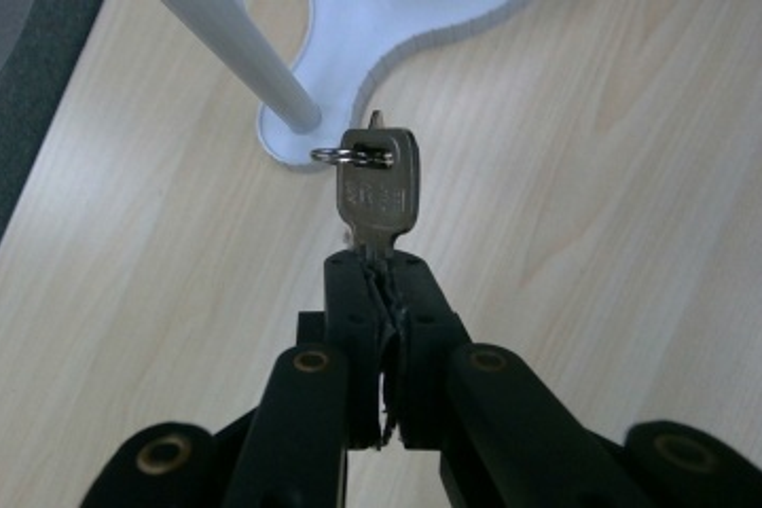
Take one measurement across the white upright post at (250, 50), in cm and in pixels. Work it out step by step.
Real size: about 1.9 cm
Endpoints: (231, 70), (263, 39)
Size in the image = sqrt((263 - 231)^2 + (70 - 39)^2) = 45 px
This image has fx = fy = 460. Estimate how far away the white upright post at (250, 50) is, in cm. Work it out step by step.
Distance = focal length * real size / size in the image = 460 * 1.9 / 45 = 19.4 cm
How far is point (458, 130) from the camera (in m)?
0.260
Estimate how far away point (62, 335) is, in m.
0.317
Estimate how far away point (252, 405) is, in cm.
27.2
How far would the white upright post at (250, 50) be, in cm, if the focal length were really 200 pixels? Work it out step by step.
Distance = focal length * real size / size in the image = 200 * 1.9 / 45 = 8.4 cm
